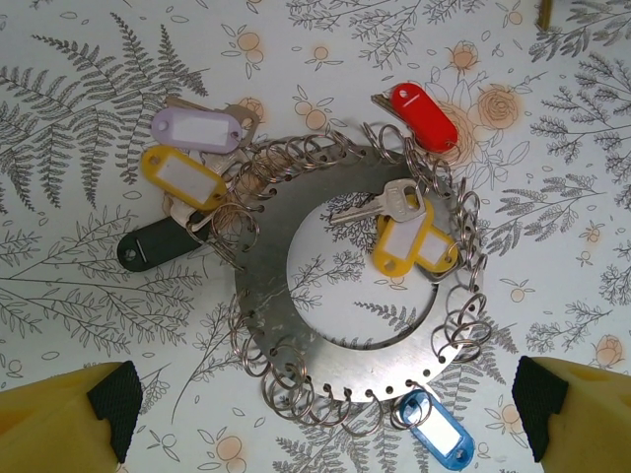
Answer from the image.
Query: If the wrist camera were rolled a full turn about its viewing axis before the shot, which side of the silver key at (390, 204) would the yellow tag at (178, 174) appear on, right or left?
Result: Left
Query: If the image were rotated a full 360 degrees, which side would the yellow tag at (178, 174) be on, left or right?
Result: Left
